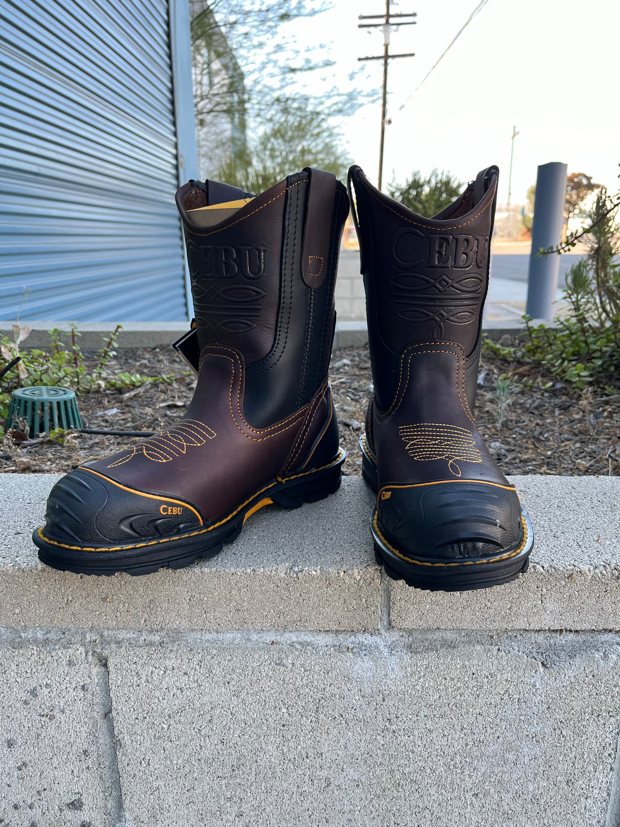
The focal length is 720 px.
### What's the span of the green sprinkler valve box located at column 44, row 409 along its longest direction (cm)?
Approximately 9.2 cm.

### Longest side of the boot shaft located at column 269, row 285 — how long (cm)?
My estimate is 18.4 cm.

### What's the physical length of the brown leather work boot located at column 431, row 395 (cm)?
close to 30.2 cm

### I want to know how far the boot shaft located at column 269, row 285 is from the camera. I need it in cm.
Maybe 57.9 cm.

